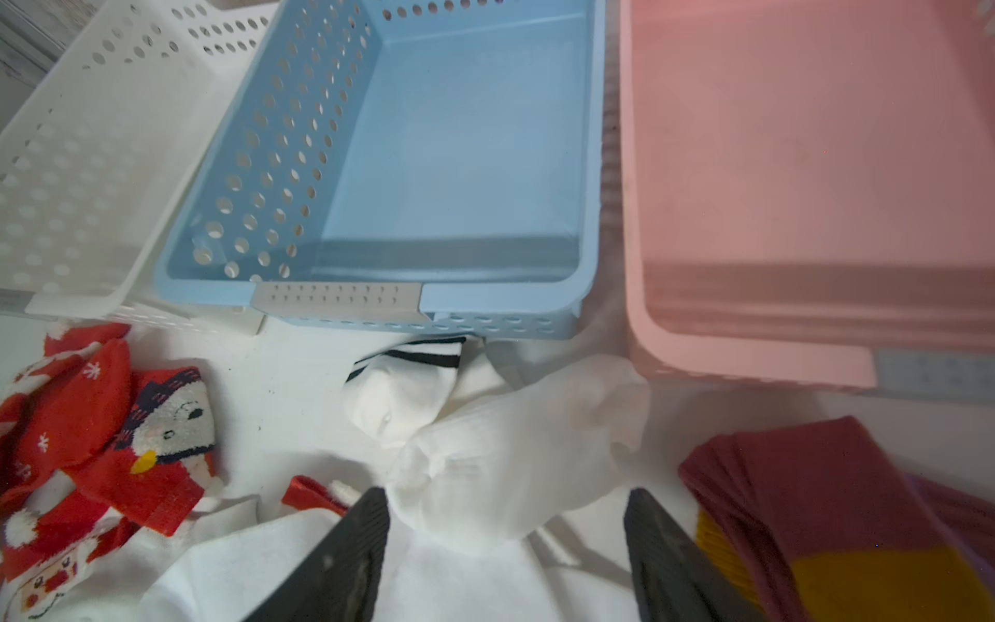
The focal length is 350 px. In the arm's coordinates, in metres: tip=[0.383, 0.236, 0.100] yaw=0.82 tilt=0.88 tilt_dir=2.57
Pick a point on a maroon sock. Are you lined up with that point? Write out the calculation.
Maroon sock: at (839, 485)
Spot straight below the gripper: (530, 494)
Offset right in the picture ≈ 0.108 m
Offset up in the picture ≈ 0.005 m
Picture right, in the arm's axes = (cos(yaw), sin(yaw)) = (cos(0.82), sin(0.82)) = (0.682, 0.731)
Picture up, in the arm's axes = (-sin(yaw), cos(yaw)) = (-0.731, 0.682)
Move = offset right * picture right + offset up * picture up = 0.108 * (0.682, 0.731) + 0.005 * (-0.731, 0.682) = (0.070, 0.082) m
New position = tip + move = (0.383, 0.236) + (0.070, 0.082) = (0.453, 0.318) m
Length of the move = sqrt(0.070^2 + 0.082^2) = 0.108 m
Lined up (within 0.02 m)? 0.108 >= 0.02, so no
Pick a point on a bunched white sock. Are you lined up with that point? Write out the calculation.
Bunched white sock: at (511, 447)
Spot straight below the gripper: (530, 494)
Offset right in the picture ≈ -0.008 m
Offset up in the picture ≈ 0.017 m
Picture right, in the arm's axes = (cos(yaw), sin(yaw)) = (cos(0.82), sin(0.82)) = (0.682, 0.731)
Picture up, in the arm's axes = (-sin(yaw), cos(yaw)) = (-0.731, 0.682)
Move = offset right * picture right + offset up * picture up = -0.008 * (0.682, 0.731) + 0.017 * (-0.731, 0.682) = (-0.018, 0.006) m
New position = tip + move = (0.383, 0.236) + (-0.018, 0.006) = (0.365, 0.242) m
Length of the move = sqrt((-0.018)^2 + 0.006^2) = 0.019 m
Lined up (within 0.02 m)? 0.019 < 0.02, so yes
